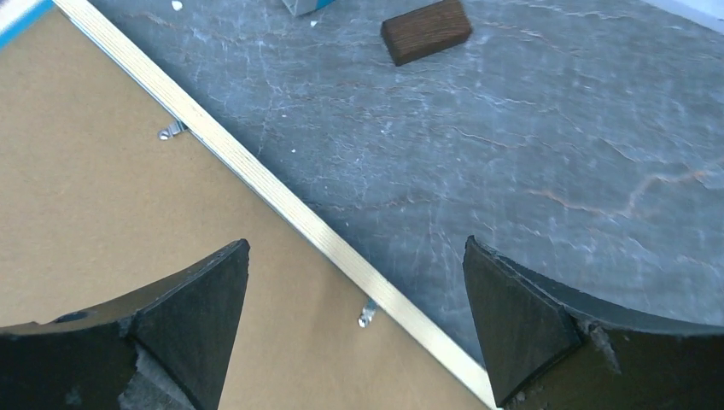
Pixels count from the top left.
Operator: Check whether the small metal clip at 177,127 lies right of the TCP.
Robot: no
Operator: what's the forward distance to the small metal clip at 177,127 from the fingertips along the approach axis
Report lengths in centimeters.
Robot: ~11.1 centimeters
